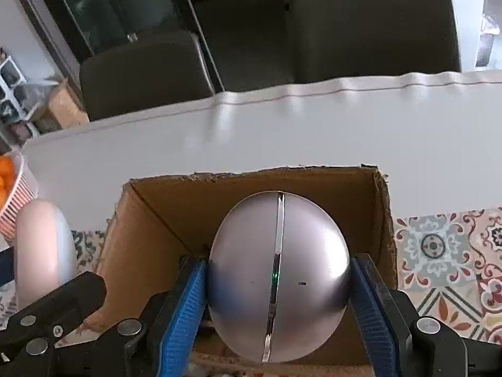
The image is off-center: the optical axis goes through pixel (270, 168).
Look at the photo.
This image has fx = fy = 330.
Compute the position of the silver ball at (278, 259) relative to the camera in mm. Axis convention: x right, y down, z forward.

[1, 26, 105]

